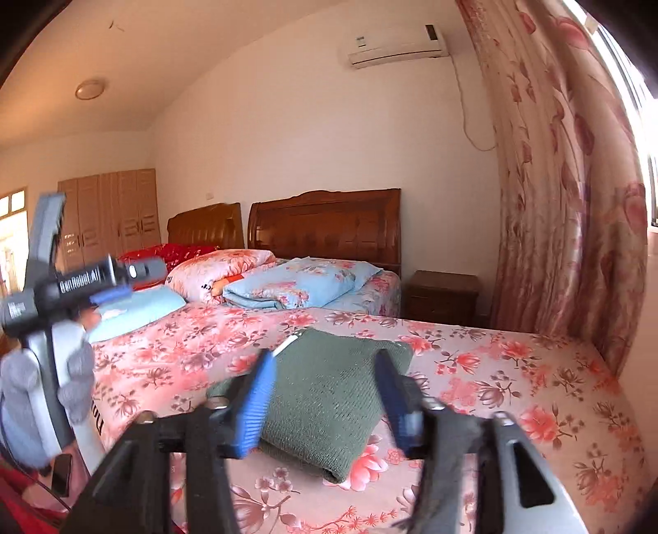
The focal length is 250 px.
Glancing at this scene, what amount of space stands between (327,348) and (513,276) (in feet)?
3.773

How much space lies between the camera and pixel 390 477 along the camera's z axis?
0.218 metres

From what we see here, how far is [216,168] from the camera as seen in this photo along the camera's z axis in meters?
2.677

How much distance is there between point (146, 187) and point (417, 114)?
14.153 ft

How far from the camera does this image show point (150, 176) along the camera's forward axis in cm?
343.1

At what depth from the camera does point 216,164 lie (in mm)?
2656

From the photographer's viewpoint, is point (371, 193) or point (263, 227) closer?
point (371, 193)

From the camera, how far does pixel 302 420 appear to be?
24.1 centimetres

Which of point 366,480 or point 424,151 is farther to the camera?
point 424,151

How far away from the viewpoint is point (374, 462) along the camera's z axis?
0.794 feet

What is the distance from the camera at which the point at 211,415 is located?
0.230 ft

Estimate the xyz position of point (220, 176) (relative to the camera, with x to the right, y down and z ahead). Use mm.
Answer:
(-1243, -1322, 2665)

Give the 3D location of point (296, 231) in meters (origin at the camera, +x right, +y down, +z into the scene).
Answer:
(-0.232, -0.479, 2.163)

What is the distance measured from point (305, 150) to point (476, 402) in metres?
2.251

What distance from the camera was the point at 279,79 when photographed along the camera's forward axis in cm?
190.8

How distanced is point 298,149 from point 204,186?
1.556 metres

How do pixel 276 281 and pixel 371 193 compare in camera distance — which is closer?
pixel 276 281

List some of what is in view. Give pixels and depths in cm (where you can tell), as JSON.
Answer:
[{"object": "wooden headboard", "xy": [325, 226], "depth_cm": 200.7}, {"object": "nightstand", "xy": [442, 296], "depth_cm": 142.6}, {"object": "phone", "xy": [62, 473]}, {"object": "floral curtain", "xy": [568, 206]}, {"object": "folded blue quilt", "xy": [296, 284], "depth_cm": 119.3}]
